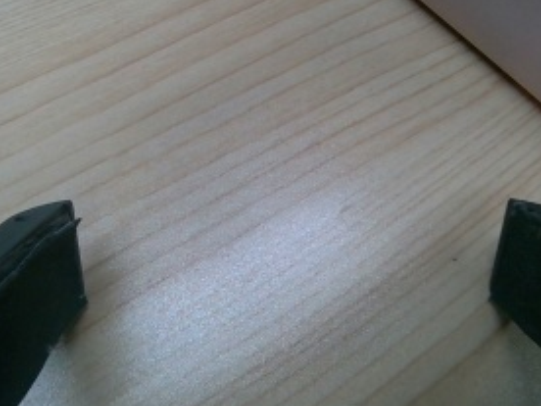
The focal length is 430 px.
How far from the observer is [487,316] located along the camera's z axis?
10.4cm

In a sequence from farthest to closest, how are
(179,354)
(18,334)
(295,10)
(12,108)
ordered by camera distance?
(295,10) > (12,108) > (179,354) > (18,334)

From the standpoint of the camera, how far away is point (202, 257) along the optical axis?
4.13 inches

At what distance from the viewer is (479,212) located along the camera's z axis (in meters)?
0.12

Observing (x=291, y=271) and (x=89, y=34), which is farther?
(x=89, y=34)

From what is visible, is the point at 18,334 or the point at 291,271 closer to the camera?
the point at 18,334

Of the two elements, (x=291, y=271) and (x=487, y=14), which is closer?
(x=291, y=271)

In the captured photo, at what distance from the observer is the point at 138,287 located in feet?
0.33

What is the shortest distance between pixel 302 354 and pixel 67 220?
58mm

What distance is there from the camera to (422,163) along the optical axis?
0.393 ft

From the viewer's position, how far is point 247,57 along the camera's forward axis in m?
0.13

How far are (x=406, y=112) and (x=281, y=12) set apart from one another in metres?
0.05

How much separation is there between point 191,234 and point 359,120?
5.8 cm

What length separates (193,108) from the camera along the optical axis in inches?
4.83

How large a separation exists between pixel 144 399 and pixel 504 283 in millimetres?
80

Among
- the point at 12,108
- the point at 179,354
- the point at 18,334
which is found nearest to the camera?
the point at 18,334

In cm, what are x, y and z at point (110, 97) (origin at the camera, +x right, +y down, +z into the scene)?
(-4.8, -3.2, 12.3)

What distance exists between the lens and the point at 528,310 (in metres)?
0.08

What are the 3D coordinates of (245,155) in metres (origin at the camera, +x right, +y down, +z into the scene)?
(-0.007, -0.013, 0.117)

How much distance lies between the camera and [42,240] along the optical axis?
70mm

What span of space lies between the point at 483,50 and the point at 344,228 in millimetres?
75

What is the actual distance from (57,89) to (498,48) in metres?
0.13

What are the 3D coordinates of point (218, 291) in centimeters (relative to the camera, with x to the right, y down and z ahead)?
(-1.3, 2.1, 10.2)
